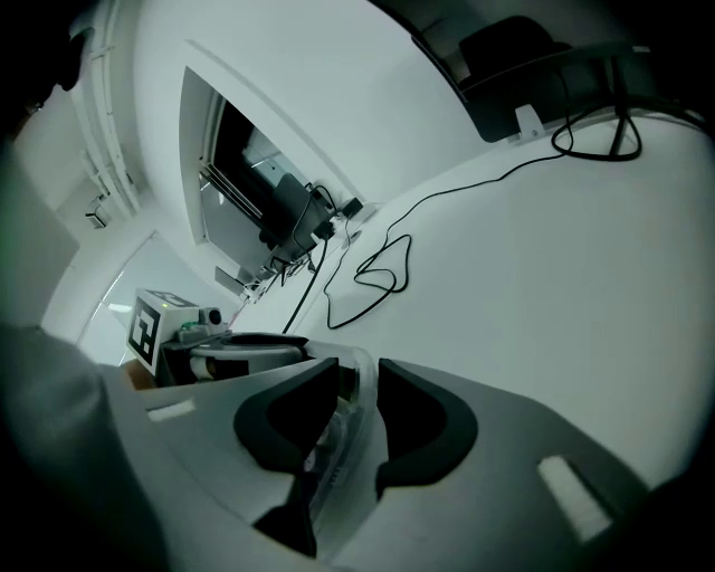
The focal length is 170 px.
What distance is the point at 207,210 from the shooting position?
522 mm

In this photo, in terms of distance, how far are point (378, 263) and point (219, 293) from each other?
98.41 inches

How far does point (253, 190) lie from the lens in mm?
954

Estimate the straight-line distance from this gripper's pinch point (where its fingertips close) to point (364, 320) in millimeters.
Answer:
72

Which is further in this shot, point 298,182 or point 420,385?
point 298,182

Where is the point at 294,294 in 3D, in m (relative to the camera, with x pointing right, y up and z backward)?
(-0.169, -0.036, -0.432)

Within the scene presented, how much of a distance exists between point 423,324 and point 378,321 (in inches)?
1.93

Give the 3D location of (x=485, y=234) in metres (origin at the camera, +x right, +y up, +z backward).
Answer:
(0.122, 0.045, -0.137)

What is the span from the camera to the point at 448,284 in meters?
0.133

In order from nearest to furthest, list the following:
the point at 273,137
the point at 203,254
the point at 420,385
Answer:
the point at 420,385 → the point at 273,137 → the point at 203,254

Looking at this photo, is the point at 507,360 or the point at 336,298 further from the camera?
the point at 336,298

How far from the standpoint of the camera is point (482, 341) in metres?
0.087

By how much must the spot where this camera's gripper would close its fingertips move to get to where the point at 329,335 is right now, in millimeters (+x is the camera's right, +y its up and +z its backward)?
(-29, -14, -93)

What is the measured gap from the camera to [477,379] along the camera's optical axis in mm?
75

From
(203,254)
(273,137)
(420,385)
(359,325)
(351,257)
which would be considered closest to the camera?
(420,385)

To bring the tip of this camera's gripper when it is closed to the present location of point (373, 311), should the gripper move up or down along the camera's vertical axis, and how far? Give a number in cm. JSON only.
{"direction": "up", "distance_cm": 2.1}

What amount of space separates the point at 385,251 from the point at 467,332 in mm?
168

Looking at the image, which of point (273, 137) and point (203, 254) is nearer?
point (273, 137)

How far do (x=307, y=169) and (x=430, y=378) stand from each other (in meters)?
0.608

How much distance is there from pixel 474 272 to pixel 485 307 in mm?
36

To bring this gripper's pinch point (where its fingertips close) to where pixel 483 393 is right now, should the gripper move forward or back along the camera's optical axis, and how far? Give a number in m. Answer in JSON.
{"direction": "back", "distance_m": 0.054}

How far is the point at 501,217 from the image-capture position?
134mm

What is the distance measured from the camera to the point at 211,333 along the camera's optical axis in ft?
0.476

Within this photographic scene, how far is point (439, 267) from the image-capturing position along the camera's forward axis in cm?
15.3

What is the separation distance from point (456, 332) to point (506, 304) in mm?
39

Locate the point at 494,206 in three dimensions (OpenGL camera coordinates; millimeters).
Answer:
(152, 83, -149)

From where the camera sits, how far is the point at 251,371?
11.8 cm
